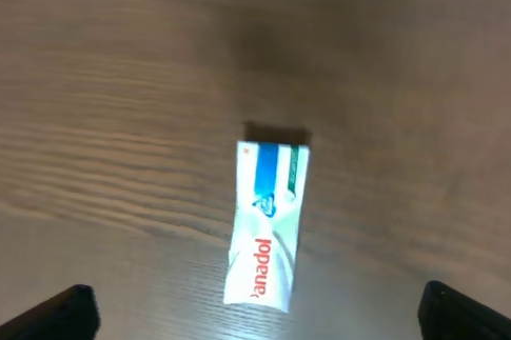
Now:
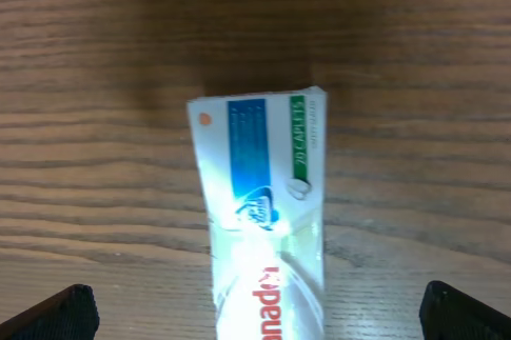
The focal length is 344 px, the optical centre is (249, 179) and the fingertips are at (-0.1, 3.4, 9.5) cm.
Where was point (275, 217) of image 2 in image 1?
[274, 210]
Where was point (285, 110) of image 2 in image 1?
[288, 153]
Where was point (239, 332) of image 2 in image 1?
[242, 280]
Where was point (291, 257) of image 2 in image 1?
[279, 235]
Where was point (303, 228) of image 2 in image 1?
[288, 220]
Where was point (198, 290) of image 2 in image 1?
[213, 263]
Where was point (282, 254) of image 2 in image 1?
[275, 232]
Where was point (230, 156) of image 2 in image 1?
[255, 172]
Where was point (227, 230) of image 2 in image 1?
[246, 213]
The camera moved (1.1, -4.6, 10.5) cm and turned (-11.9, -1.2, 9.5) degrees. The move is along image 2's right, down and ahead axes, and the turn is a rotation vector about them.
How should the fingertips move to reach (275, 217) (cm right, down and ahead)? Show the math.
Match in image 1: (274, 210)
Lens distortion: small
Without the rotation = (274, 210) rotated by (11.9, 1.2, -9.5) degrees = (280, 133)
Disparity in y = 133 - 217 = -84 px
Pixels from centre = 133 - 179 = -46 px
Depth = (focal length * move down - pixels from centre * move ahead) / disparity = (344 * (-4.6) - (-46) * 10.5) / (-84) = (-1582.4 - (-483)) / (-84) = -1099.4 / (-84) = 13.1 cm
Right of the camera = (x - centre x) * depth / focal length = (275 - 249) * 13.1 / 344 = 1.0 cm
Down from the camera = (y - centre y) * depth / focal length = (217 - 179) * 13.1 / 344 = 1.4 cm
From the fingertips = (right, down, depth) - fingertips = (1.0, 1.4, 13.1) - (-0.1, 3.4, 9.5) = (1.1, -2.0, 3.6) cm
Between the fingers? no
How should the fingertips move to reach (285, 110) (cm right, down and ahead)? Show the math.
Match in image 1: (288, 153)
Lens distortion: small
Without the rotation = (288, 153) rotated by (11.9, 1.2, -9.5) degrees = (286, 72)
Disparity in y = 72 - 110 = -38 px
Pixels from centre = 72 - 179 = -107 px
Depth = (focal length * move down - pixels from centre * move ahead) / disparity = (344 * (-4.6) - (-107) * 10.5) / (-38) = (-1582.4 - (-1123.5)) / (-38) = -458.9 / (-38) = 12.1 cm
Right of the camera = (x - centre x) * depth / focal length = (285 - 249) * 12.1 / 344 = 1.3 cm
Down from the camera = (y - centre y) * depth / focal length = (110 - 179) * 12.1 / 344 = -2.4 cm
From the fingertips = (right, down, depth) - fingertips = (1.3, -2.4, 12.1) - (-0.1, 3.4, 9.5) = (1.4, -5.8, 2.6) cm
Between the fingers? no
